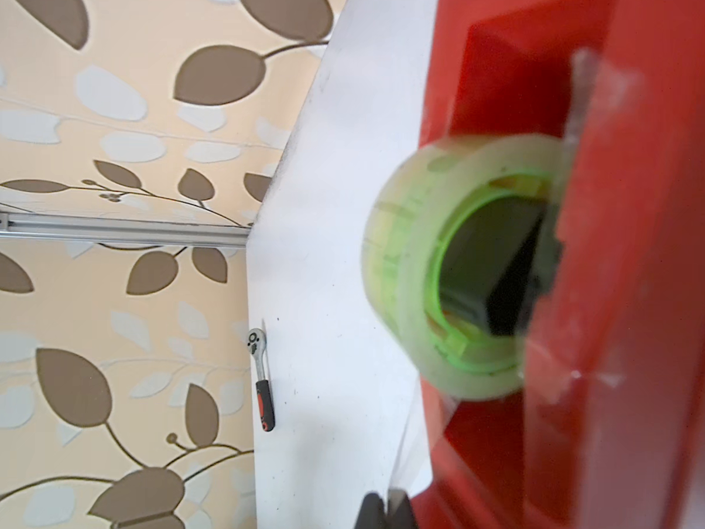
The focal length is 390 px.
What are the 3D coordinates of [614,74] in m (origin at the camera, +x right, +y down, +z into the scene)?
(0.032, -0.021, 0.046)

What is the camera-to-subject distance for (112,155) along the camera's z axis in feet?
1.869

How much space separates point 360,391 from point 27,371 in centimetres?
67.2

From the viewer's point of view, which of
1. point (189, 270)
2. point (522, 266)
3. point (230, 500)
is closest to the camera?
point (522, 266)

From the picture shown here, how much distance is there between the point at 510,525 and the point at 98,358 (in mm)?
809

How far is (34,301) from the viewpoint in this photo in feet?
2.336

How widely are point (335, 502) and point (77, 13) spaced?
0.445 metres

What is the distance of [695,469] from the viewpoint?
6.4 cm

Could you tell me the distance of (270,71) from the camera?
438 millimetres

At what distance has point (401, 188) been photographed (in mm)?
71

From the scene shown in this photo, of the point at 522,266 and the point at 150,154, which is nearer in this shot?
the point at 522,266

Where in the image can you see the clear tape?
[404, 273]

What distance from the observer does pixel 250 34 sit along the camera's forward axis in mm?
393

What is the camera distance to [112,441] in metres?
0.698

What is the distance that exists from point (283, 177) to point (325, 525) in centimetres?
36.7

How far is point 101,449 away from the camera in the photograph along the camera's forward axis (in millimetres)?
689

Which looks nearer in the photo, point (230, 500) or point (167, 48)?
point (167, 48)

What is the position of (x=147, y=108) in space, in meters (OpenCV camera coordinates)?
(-0.231, -0.165, 0.482)
